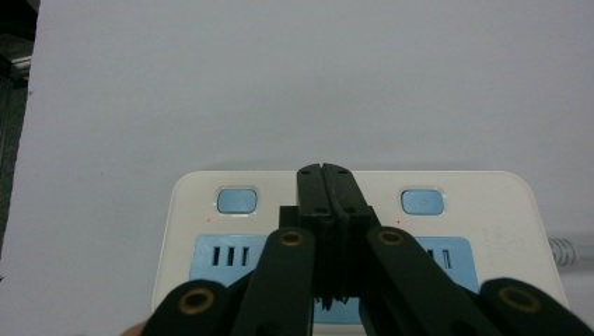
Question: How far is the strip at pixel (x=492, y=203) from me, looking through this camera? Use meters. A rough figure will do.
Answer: 0.13 m.

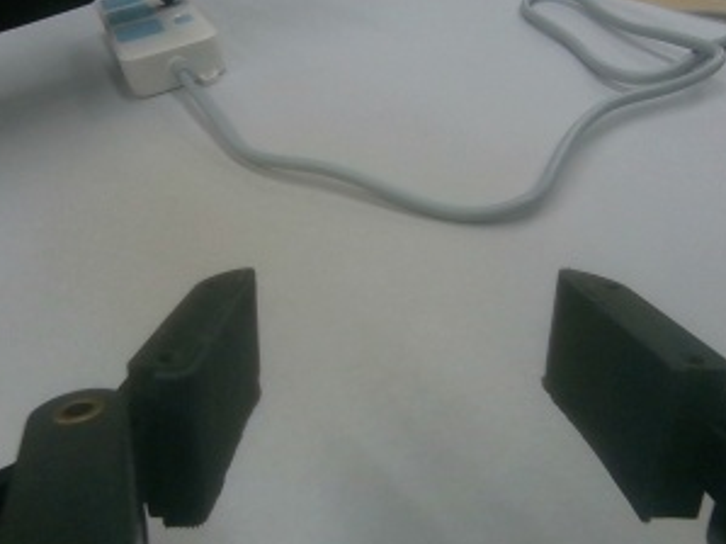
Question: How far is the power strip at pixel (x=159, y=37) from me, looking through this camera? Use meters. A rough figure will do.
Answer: 0.36 m.

